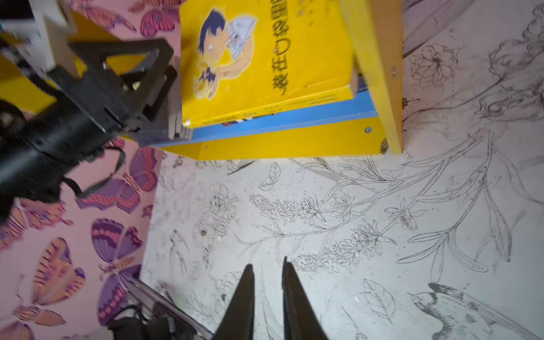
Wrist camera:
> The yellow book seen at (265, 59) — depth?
17.0 centimeters
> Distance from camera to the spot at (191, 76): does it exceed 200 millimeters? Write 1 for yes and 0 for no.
1
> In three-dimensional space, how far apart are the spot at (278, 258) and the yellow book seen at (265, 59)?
31.4 centimeters
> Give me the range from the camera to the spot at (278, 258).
35.8 centimeters
